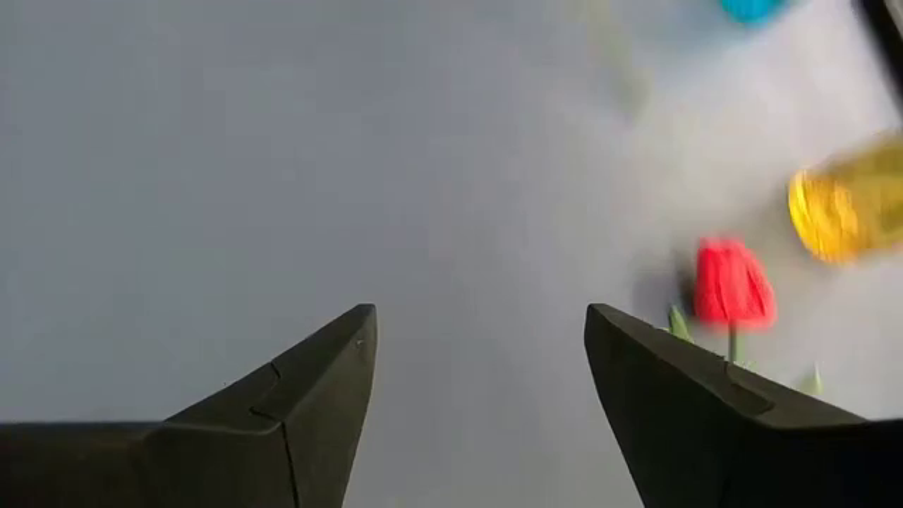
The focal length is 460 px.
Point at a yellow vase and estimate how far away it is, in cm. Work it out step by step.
Location: (844, 195)
Endpoints: (839, 159), (878, 250)
Size in pixels = √((878 − 839)² + (250 − 159)²) = 99 px
Real size ≈ 5.8 cm
Distance = focal length × real size / size in pixels = 460 × 5.8 / 99 = 26.9 cm
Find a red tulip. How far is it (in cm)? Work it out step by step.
Location: (735, 295)
Endpoints: (733, 330), (739, 242)
Size in pixels = √((739 − 733)² + (330 − 242)²) = 88 px
Real size ≈ 4.4 cm
Distance = focal length × real size / size in pixels = 460 × 4.4 / 88 = 23.0 cm
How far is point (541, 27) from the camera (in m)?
0.272
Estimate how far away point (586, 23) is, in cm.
28.8
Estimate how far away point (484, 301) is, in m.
0.202
